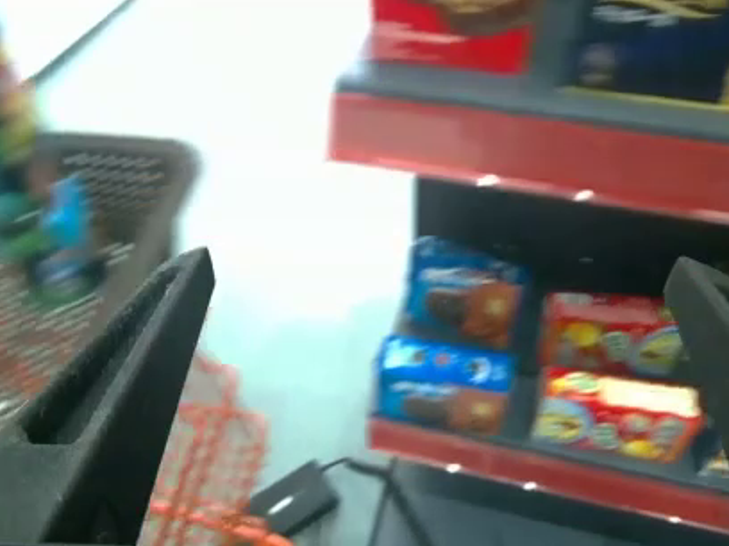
With sorted(objs, key=lambda o: -o.x), would the cracker box at (613, 414) appear before or after a detection at the image's centre column?
Before.

Suppose a robot must pull the cracker box at (613, 414), not push it, so it lines up with the image centre. Which side of the cracker box at (613, 414) should the gripper hold, left or right?
Left.

